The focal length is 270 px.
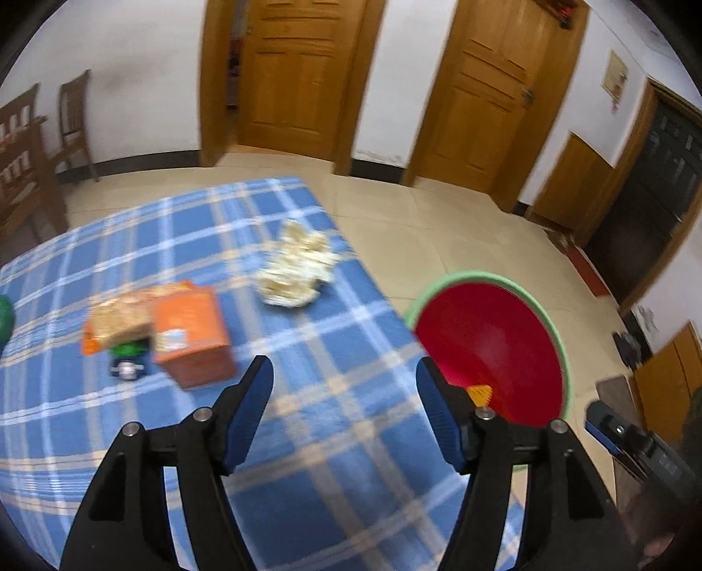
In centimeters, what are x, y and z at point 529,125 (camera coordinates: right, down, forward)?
(136.5, -124.1, 140.3)

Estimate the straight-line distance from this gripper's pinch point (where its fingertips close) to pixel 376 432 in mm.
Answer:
69

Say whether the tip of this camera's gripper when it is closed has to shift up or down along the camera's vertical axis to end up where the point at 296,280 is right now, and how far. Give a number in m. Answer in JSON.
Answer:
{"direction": "up", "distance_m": 0.043}

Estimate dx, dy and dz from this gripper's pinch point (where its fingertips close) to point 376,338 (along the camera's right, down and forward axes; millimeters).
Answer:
(23, 3, 80)

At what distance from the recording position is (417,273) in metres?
1.138

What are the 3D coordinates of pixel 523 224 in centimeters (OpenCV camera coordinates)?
(142.3, -54.1, 181.3)

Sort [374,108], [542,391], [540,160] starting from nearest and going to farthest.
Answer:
1. [542,391]
2. [374,108]
3. [540,160]

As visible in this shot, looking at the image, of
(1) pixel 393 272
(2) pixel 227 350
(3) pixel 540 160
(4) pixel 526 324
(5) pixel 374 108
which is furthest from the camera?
(3) pixel 540 160

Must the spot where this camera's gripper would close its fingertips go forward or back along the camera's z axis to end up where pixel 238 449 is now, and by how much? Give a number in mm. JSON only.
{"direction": "back", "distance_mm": 61}

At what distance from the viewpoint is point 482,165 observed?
1.795m

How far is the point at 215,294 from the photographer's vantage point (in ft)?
0.688

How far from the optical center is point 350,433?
15.8cm

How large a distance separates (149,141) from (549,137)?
282.3 centimetres

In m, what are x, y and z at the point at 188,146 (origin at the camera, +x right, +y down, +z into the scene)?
(-1.041, -0.939, 1.354)

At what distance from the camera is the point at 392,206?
4.833 feet

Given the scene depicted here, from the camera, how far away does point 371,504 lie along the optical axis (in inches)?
5.03

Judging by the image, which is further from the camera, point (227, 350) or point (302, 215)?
point (302, 215)

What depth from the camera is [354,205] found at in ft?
4.608

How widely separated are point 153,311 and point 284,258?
10.6 centimetres

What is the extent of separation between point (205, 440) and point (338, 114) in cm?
184.4

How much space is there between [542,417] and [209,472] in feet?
1.214

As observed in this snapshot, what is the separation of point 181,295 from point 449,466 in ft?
0.686

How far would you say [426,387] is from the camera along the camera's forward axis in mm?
102

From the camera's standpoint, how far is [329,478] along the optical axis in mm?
136

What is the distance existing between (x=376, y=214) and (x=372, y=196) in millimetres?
199

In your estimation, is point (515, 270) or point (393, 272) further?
point (515, 270)

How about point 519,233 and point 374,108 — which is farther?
point 519,233
